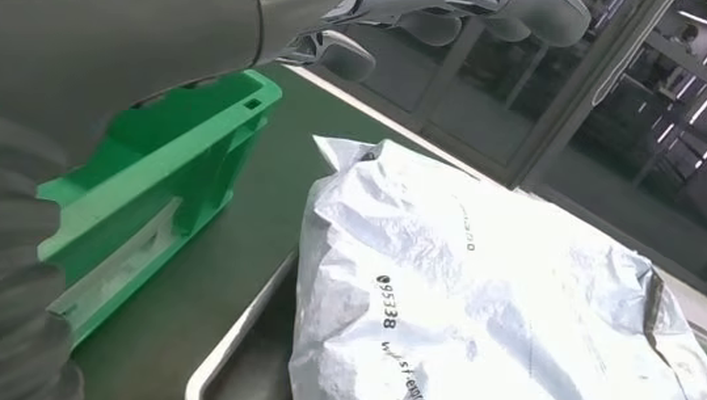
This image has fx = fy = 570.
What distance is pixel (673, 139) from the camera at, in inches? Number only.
96.7
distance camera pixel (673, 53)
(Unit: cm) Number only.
230.9
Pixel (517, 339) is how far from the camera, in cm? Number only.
29.2
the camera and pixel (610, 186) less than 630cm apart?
yep
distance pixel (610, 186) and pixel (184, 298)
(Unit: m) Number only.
2.592
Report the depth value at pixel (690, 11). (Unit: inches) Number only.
87.9
